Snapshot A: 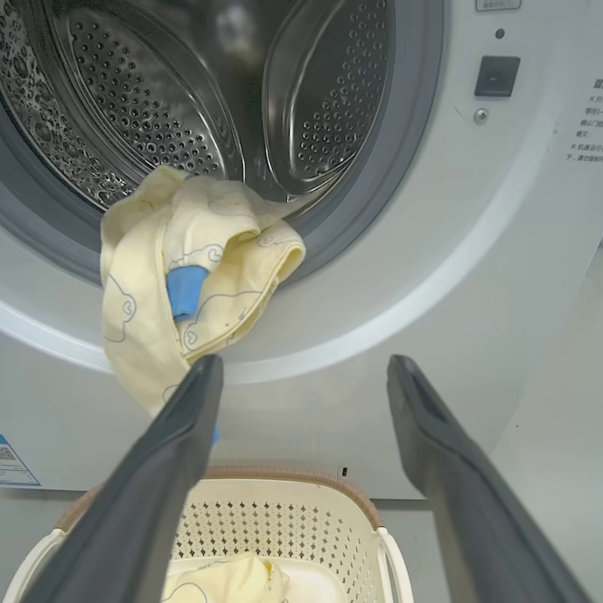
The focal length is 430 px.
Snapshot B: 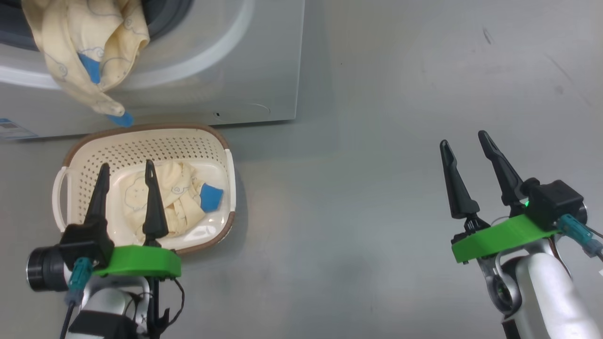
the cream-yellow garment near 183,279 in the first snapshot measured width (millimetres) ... 163
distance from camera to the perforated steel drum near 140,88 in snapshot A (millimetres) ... 572
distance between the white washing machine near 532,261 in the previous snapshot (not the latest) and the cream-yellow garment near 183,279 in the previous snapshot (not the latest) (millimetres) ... 242
